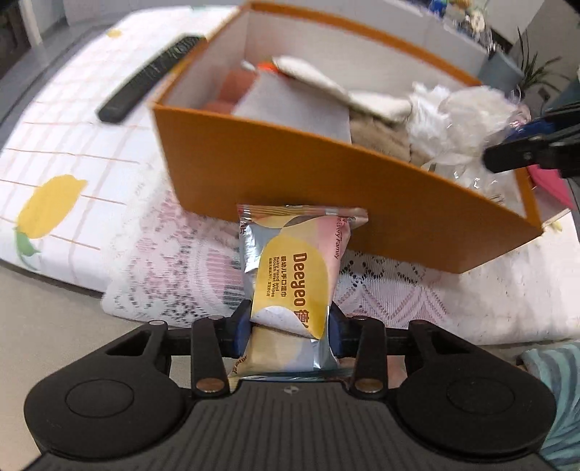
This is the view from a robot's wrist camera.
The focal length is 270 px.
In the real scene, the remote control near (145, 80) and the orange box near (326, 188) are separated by 26.8 cm, point to point.
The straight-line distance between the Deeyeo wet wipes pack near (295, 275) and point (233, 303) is 8.6 cm.
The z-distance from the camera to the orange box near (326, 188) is 16.2 cm.
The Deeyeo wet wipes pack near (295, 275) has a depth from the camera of 12.5 cm.
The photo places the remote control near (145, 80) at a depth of 24.4 cm.
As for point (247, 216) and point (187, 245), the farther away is point (187, 245).
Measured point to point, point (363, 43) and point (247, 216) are 24.3 cm apart.
